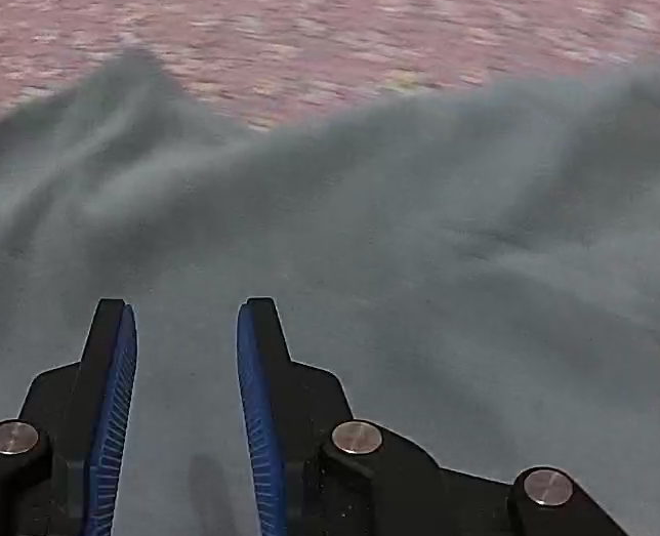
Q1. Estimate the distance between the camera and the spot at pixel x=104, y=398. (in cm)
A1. 9.0 centimetres

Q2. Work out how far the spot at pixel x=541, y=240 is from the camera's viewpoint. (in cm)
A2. 15.4 centimetres

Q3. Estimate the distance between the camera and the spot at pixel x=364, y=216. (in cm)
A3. 16.2 centimetres

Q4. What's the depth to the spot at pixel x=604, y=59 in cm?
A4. 18.3 centimetres

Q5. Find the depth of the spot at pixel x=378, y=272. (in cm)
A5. 16.2 centimetres

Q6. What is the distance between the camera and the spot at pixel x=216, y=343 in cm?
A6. 16.9 centimetres

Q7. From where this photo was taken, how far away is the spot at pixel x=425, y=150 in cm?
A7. 15.7 centimetres

